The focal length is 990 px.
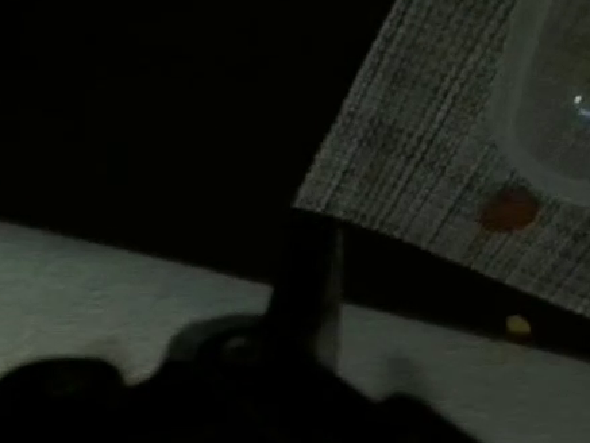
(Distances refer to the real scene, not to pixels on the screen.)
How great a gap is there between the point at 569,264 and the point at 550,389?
48mm

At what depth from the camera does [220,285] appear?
316 mm

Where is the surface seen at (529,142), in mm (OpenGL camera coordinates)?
(62, 21, -257)

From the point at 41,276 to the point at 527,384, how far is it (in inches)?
6.02

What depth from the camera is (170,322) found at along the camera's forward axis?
30.5 cm

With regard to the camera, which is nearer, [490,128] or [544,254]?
[490,128]

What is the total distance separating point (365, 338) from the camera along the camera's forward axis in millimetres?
310

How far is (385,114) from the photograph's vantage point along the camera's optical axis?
10.21 inches

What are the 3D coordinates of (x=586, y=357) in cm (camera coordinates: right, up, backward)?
(9.4, -4.4, -31.3)

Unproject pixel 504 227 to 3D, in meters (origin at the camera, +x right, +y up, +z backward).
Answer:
(0.060, -0.002, -0.278)

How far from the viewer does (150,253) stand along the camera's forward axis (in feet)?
1.04

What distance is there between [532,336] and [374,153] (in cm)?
8.8

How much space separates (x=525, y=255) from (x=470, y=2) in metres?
0.09

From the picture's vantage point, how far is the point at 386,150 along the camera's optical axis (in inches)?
10.53

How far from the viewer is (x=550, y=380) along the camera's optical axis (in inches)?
12.26

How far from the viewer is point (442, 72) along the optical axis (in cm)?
24.7

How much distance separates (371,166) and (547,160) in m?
0.05

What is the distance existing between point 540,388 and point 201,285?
0.11 meters

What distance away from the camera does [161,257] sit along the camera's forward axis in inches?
12.50
